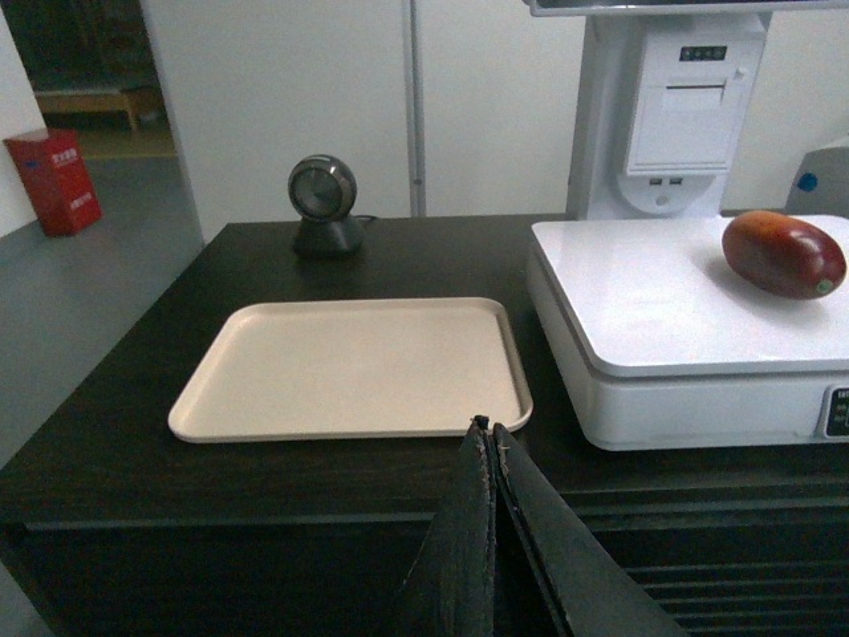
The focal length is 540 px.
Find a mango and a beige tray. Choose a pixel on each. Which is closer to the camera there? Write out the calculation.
Mango: at (776, 251), depth ≈ 40.6 cm
Beige tray: at (393, 368), depth ≈ 50.7 cm
Comparison: 40.6 < 50.7
Closer: mango
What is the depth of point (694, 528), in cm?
38.5
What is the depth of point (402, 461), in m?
0.405
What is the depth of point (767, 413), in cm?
36.8
